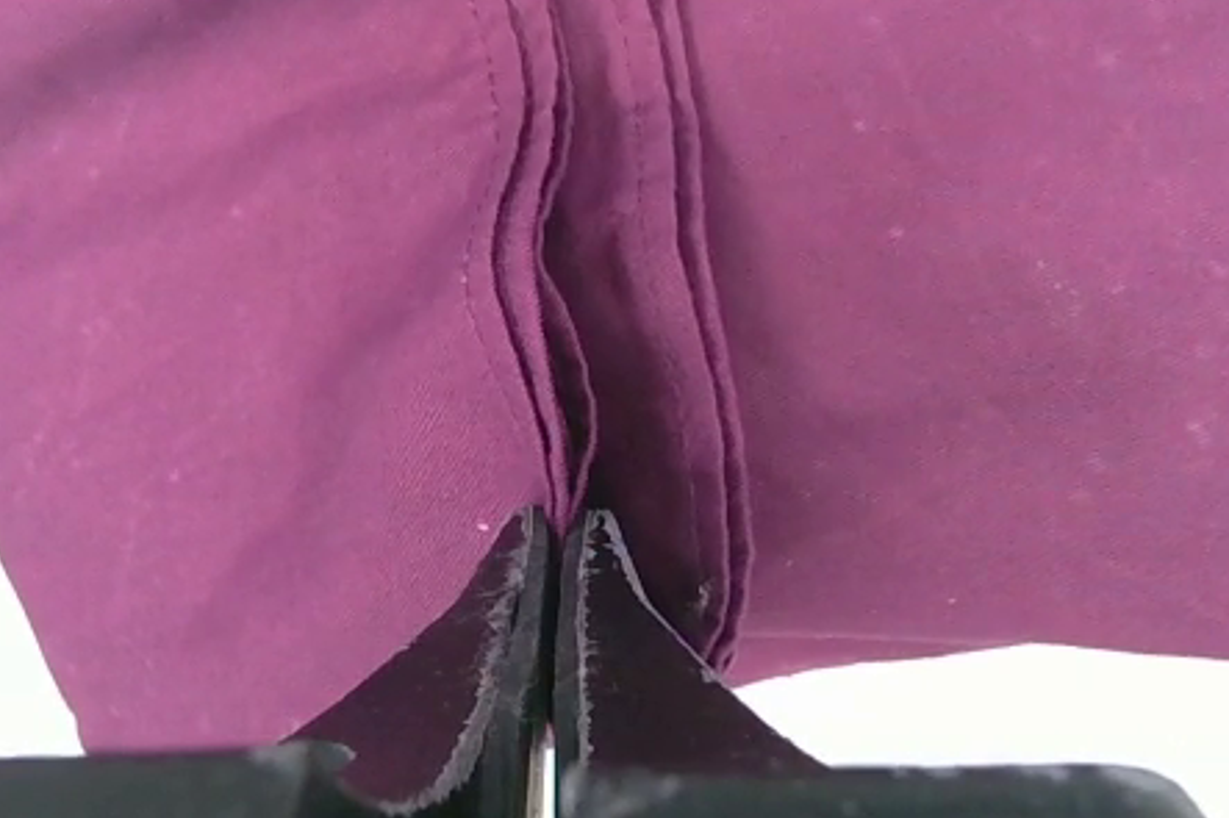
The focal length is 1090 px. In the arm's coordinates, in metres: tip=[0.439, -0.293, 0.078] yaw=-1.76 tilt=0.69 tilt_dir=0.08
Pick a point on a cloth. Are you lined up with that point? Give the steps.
Cloth: at (878, 128)
Going straight down, the gripper lands at: (608, 472)
Gap right in the picture ≈ 0.039 m
Gap up in the picture ≈ 0.053 m
Picture right, in the arm's axes = (cos(yaw), sin(yaw)) = (cos(-1.76), sin(-1.76)) = (-0.188, -0.982)
Picture up, in the arm's axes = (-sin(yaw), cos(yaw)) = (0.982, -0.188)
Move = gap right × picture right + gap up × picture up = 0.039 × (-0.188, -0.982) + 0.053 × (0.982, -0.188) = (0.045, -0.048) m
Goal = tip + move = (0.439, -0.293) + (0.045, -0.048) = (0.484, -0.341) m
Distance to move = √(0.045² + (-0.048)²) = 0.066 m
Lined up (within 0.02 m)? 0.066 ≥ 0.02, so no
